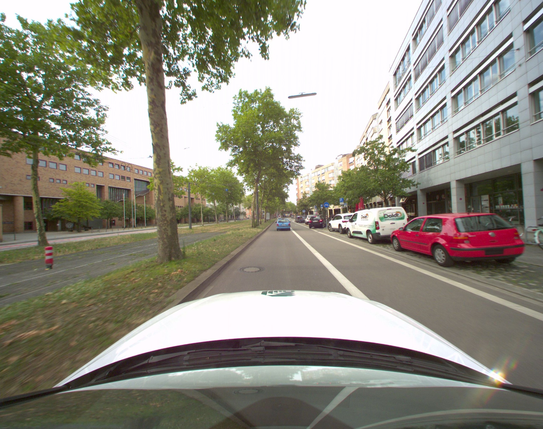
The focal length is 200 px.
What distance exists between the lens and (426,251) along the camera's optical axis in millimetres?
6380

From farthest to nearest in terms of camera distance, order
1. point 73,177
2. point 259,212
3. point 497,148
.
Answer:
point 73,177, point 259,212, point 497,148

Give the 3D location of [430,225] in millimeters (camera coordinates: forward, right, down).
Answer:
(6318, 4820, 366)

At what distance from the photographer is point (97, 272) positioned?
263 inches

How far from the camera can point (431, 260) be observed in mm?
6351

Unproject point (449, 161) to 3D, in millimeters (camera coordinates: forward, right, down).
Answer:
(16860, 14475, -4209)

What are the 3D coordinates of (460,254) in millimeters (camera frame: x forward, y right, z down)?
(5213, 4750, 1037)

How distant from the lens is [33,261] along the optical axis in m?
9.25

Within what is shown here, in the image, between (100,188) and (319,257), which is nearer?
(319,257)

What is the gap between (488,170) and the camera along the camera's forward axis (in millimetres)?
13050

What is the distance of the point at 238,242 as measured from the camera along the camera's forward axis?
10.6m

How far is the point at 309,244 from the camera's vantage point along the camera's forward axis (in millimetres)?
10786

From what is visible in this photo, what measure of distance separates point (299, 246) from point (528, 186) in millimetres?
12322

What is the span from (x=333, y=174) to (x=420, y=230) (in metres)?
73.9

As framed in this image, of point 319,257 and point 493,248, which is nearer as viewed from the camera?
point 493,248

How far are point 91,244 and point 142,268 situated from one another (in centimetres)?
1306

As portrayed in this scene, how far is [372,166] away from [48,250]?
28566 mm

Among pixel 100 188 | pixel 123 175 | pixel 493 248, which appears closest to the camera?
pixel 493 248

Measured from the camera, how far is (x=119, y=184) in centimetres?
6250

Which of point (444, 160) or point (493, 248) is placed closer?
point (493, 248)

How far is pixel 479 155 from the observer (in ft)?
45.0

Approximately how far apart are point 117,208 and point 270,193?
37.2 m

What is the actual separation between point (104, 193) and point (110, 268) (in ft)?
221
